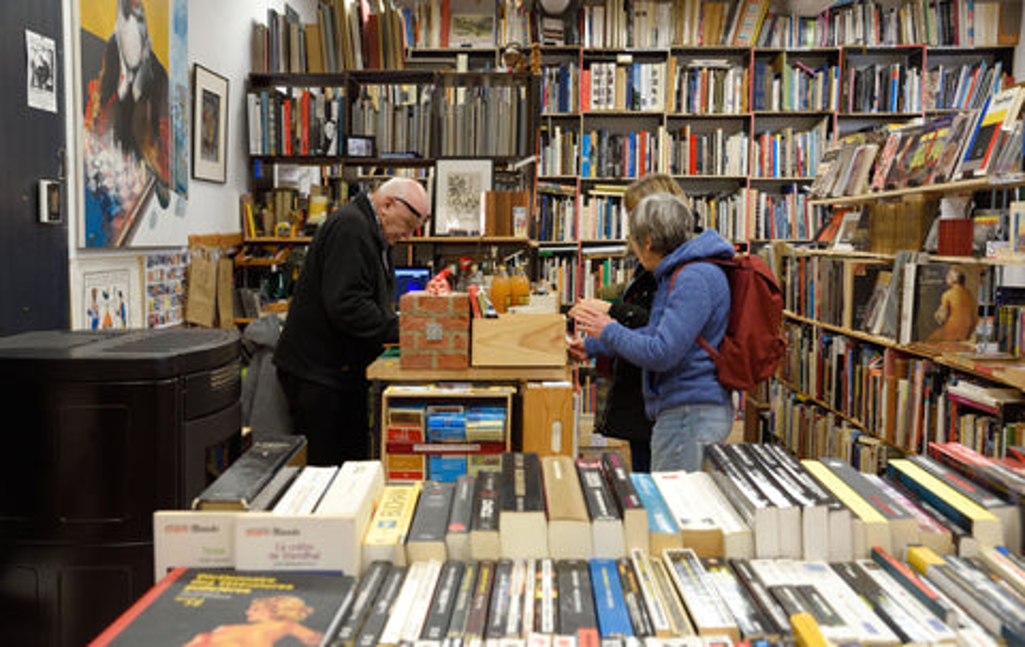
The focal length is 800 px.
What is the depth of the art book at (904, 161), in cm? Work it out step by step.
Edge pixels: (917, 127), (899, 188)
Real size ~ 30.2 cm
Size in pixels = sqrt((917 - 899)**2 + (188 - 127)**2) = 64 px
Depth = focal length * real size / size in pixels = 800 * 30.2 / 64 = 377.5 cm
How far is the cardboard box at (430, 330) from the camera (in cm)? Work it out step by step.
Edge pixels: (428, 291), (428, 370)
Real size ~ 28.3 cm
Size in pixels = 370 - 291 = 79 px
Depth = focal length * real size / size in pixels = 800 * 28.3 / 79 = 286.6 cm
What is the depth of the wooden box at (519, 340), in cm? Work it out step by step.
Edge pixels: (471, 340), (566, 340)
Real size ~ 34.3 cm
Size in pixels = 566 - 471 = 95 px
Depth = focal length * real size / size in pixels = 800 * 34.3 / 95 = 288.8 cm
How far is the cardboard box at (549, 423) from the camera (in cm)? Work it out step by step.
Edge pixels: (549, 382), (549, 455)
Real size ~ 26.1 cm
Size in pixels = 455 - 382 = 73 px
Depth = focal length * real size / size in pixels = 800 * 26.1 / 73 = 286.0 cm
